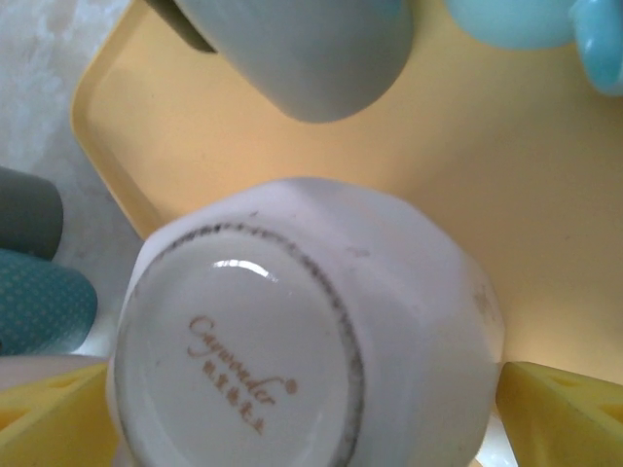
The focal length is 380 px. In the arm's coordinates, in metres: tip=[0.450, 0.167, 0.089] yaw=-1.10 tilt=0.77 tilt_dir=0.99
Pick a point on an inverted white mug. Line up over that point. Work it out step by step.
Inverted white mug: at (292, 341)
Going straight down, the gripper lands at: (314, 382)
Gap right in the picture: about 0.013 m (measured parallel to the ground, though from here the point appears left of the landing spot)
Gap up in the picture: about 0.012 m
Picture right, in the arm's axes = (cos(yaw), sin(yaw)) = (cos(-1.10), sin(-1.10)) = (0.454, -0.891)
Picture up, in the arm's axes = (-sin(yaw), cos(yaw)) = (0.891, 0.454)
Move = gap right * picture right + gap up * picture up = 0.013 * (0.454, -0.891) + 0.012 * (0.891, 0.454) = (0.017, -0.006) m
New position = tip + move = (0.450, 0.167) + (0.017, -0.006) = (0.467, 0.161) m
Length of the move = sqrt(0.017^2 + (-0.006)^2) = 0.018 m
Already lined up (within 0.02 m)? 0.018 < 0.02, so yes
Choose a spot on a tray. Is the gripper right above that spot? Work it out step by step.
Tray: at (486, 224)
Going straight down, the gripper lands at: (314, 382)
Gap right in the picture: about 0.041 m
Gap up in the picture: about 0.050 m
Picture right, in the arm's axes = (cos(yaw), sin(yaw)) = (cos(-1.10), sin(-1.10)) = (0.454, -0.891)
Picture up, in the arm's axes = (-sin(yaw), cos(yaw)) = (0.891, 0.454)
Move = gap right * picture right + gap up * picture up = 0.041 * (0.454, -0.891) + 0.050 * (0.891, 0.454) = (0.063, -0.014) m
New position = tip + move = (0.450, 0.167) + (0.063, -0.014) = (0.513, 0.153) m
Length of the move = sqrt(0.063^2 + (-0.014)^2) = 0.065 m
Lined up (within 0.02 m)? 0.065 >= 0.02, so no
